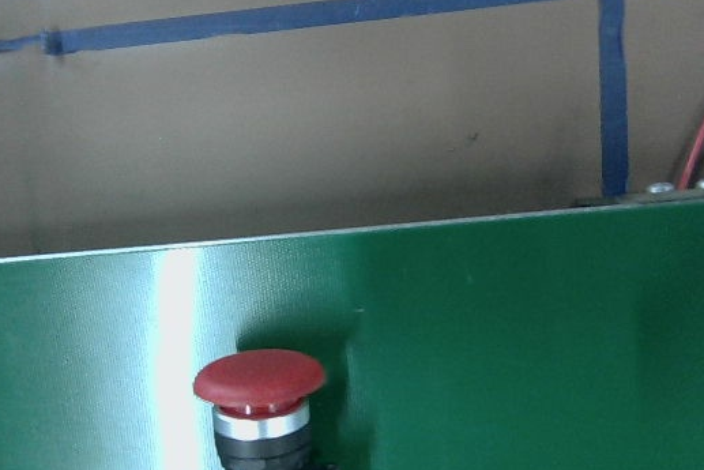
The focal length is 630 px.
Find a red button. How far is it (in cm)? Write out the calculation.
Location: (271, 380)
Endpoints: (195, 382), (323, 382)
Span in the image = 323 - 195 = 128 px
Physical span ≈ 3.8 cm
Distance from the camera = focal length * physical span / span in the image = 630 * 3.8 / 128 = 18.7 cm
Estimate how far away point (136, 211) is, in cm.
28.5
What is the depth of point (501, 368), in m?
0.200
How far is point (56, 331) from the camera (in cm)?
21.9
